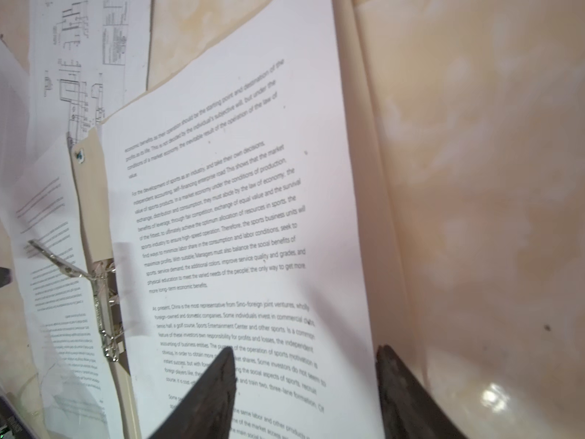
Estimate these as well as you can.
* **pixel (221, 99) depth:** 0.148 m
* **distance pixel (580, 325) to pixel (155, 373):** 0.255 m
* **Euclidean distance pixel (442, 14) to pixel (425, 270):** 0.094 m
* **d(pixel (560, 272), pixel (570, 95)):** 0.055 m
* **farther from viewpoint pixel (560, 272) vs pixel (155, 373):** Pixel (155, 373)
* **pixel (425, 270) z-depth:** 0.100 m
